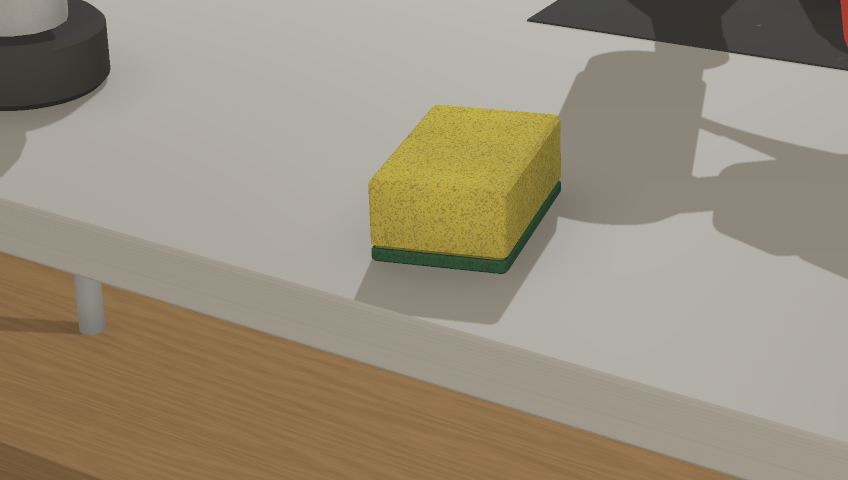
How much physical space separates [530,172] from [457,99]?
179 mm

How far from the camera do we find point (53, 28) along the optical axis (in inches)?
47.41

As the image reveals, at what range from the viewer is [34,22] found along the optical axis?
1.195m

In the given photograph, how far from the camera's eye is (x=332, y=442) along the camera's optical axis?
7.501 ft

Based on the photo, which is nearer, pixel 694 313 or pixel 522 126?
pixel 694 313

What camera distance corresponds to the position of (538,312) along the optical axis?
96.3 cm

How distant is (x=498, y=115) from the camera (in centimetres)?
106.3

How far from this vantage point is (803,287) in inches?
38.44

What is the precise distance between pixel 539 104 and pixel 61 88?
0.801 ft

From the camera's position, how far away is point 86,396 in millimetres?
2391

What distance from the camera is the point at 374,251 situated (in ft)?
3.319

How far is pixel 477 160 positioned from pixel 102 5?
15.94 inches

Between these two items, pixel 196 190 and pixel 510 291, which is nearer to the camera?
pixel 510 291

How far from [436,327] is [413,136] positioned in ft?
0.393

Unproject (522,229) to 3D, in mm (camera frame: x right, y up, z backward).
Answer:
(43, 5, -1015)

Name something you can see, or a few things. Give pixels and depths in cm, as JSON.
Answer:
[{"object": "sponge", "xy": [466, 189], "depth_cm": 98.7}]

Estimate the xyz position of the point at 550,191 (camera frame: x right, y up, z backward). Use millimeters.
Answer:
(57, 22, -1056)

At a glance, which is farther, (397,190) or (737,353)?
(397,190)
